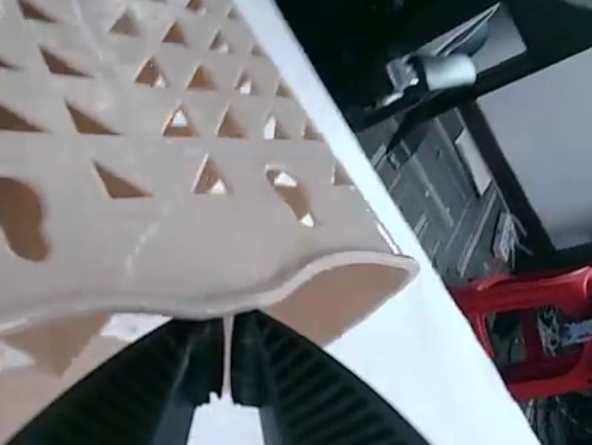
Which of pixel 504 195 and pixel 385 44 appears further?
pixel 504 195

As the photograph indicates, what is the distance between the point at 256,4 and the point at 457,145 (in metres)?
1.53

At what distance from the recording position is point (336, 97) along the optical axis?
0.68 metres

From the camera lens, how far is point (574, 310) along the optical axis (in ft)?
4.41

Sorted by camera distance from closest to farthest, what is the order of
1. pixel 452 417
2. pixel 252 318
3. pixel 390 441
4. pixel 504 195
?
pixel 390 441 → pixel 252 318 → pixel 452 417 → pixel 504 195

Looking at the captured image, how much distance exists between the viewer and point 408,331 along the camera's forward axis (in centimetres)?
36.6

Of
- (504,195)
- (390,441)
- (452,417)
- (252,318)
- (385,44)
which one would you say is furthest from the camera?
(504,195)

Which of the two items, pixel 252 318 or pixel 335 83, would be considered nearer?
pixel 252 318

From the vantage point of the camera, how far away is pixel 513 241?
6.032 ft

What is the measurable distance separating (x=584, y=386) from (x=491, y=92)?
2.639ft

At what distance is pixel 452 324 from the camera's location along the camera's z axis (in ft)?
1.32

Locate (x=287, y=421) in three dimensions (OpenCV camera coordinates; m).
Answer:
(-0.001, 0.031, 0.099)

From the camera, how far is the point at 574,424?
175.3cm

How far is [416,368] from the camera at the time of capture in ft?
1.19

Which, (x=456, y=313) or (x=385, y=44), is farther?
(x=385, y=44)

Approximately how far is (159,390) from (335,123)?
28.4cm

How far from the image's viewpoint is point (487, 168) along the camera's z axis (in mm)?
1873

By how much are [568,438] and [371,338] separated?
1.68 m

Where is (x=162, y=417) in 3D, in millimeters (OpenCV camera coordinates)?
(-21, 31, 98)

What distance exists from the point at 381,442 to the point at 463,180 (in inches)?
68.54

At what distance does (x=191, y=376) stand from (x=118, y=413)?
21 mm

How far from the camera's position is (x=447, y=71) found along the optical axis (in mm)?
694

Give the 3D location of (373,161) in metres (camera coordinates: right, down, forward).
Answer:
(0.179, -0.142, 1.491)
